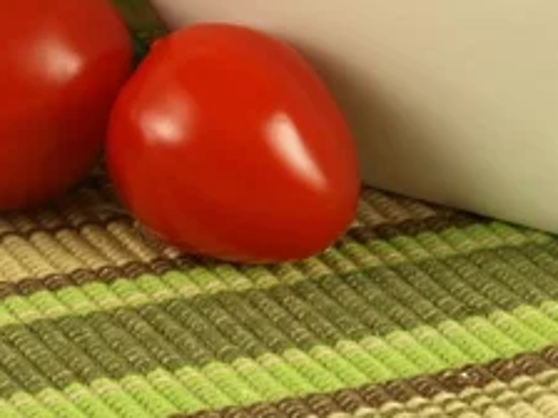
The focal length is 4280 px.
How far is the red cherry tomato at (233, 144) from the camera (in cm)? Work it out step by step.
Endpoints: (105, 147), (356, 149)
Physical size ~ 2.9 cm
Apparent size = sqrt((356 - 105)**2 + (149 - 147)**2) = 251 px
Distance = focal length * physical size / apparent size = 4280 * 2.9 / 251 = 49.5 cm
